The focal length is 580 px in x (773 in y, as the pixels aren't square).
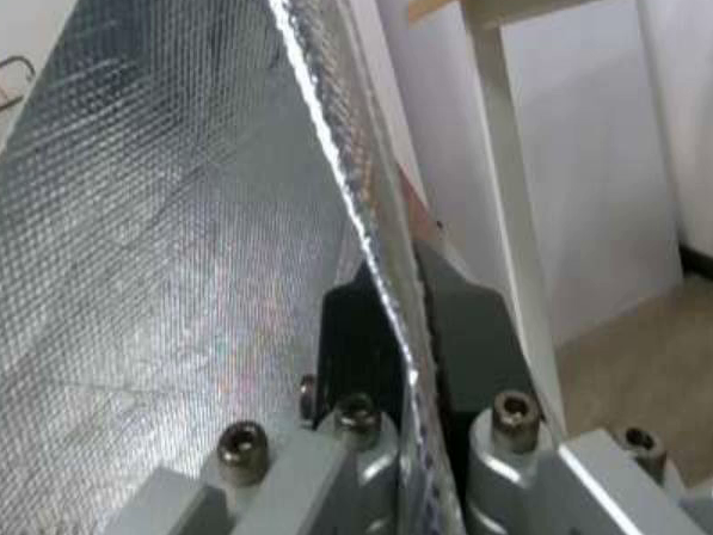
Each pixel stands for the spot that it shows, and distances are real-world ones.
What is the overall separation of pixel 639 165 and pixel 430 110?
53.6cm

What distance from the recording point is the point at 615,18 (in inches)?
53.59

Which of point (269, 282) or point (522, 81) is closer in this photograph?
point (269, 282)

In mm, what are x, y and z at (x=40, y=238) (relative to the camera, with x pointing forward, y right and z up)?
(166, -91, 6)

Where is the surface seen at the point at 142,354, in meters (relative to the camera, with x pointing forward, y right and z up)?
(0.184, -0.068, -0.021)

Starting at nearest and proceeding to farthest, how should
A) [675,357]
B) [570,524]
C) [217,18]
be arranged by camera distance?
1. [570,524]
2. [217,18]
3. [675,357]

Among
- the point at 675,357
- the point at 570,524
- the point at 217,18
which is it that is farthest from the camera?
the point at 675,357

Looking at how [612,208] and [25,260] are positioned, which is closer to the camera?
[25,260]

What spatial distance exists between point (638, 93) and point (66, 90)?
4.871 ft

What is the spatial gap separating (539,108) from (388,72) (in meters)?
0.403

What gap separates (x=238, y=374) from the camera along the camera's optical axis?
0.623 ft

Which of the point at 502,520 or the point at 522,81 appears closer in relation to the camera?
the point at 502,520

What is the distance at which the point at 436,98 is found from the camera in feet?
4.518

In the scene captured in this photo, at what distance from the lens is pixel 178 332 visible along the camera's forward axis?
0.187 meters

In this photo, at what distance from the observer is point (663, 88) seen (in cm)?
140.7

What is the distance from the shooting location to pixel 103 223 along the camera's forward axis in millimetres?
172

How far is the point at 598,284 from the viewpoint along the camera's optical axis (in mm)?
1479

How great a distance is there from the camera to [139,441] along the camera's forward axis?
7.24 inches

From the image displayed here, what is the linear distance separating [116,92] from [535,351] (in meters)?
0.922

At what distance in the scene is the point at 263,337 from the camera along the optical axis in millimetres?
189

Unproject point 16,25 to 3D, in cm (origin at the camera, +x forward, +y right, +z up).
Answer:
(277.8, -166.2, 88.4)

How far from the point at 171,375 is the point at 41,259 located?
0.154 ft

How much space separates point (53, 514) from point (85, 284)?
5.2cm
